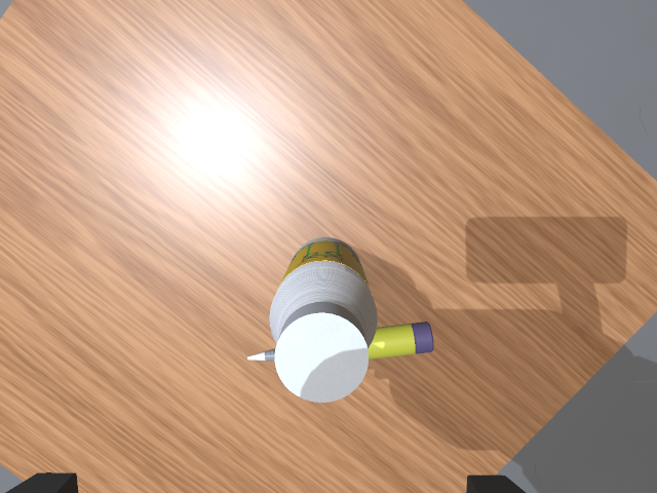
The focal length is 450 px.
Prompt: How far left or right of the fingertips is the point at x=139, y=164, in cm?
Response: Probably 10.0 cm to the left.

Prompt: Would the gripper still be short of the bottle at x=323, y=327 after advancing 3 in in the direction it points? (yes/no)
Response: no

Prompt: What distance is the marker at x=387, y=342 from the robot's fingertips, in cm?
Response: roughly 18.4 cm

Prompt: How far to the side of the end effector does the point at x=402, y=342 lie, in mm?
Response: Best guess: 53 mm to the right.

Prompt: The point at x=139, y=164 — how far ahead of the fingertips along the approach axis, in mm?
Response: Still 195 mm.

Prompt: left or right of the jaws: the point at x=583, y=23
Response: Right, no doubt.

